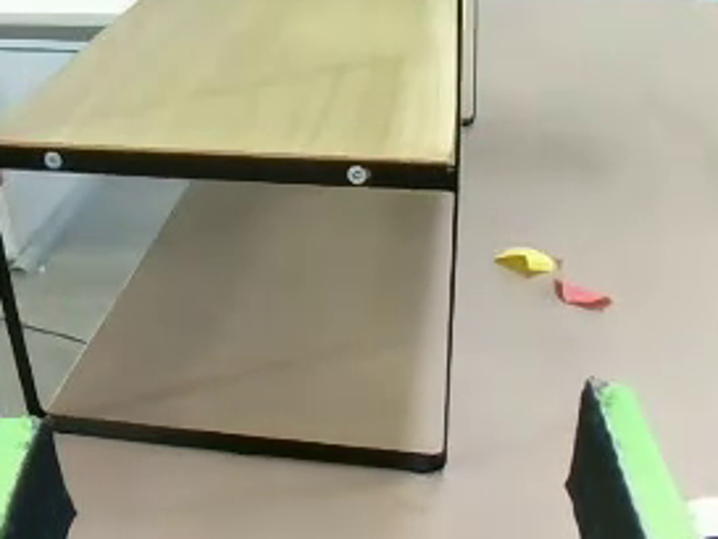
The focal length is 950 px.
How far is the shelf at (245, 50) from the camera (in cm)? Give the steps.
Physical span ≈ 18.9 cm
Endpoints: (85, 46), (456, 56)
Span in pixels = √((456 − 85)² + (56 − 46)²) = 371 px
Distance = focal length × physical span ÷ span in pixels = 950 × 18.9 ÷ 371 = 48.4 cm
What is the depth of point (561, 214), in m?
0.624
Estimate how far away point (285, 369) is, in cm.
50.1
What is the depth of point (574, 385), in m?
0.467
